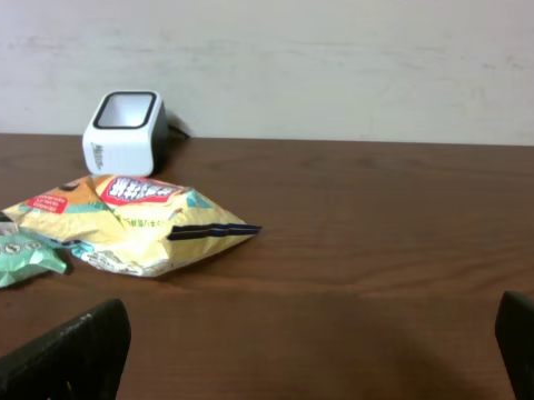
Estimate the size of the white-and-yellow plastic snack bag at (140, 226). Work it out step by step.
Real span: about 22.3 cm
Opposite edges: (11, 207), (241, 241)
Span in pixels = sqrt((241 - 11)^2 + (241 - 207)^2) = 232 px
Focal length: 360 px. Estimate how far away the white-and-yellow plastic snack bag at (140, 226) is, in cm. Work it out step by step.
Distance = focal length * real span / span in pixels = 360 * 22.3 / 232 = 34.6 cm
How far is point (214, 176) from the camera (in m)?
0.51
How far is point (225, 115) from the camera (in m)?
0.59
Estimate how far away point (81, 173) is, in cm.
50.4
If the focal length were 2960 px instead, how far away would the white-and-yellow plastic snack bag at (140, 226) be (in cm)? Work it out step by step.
Distance = focal length * real span / span in pixels = 2960 * 22.3 / 232 = 284.5 cm
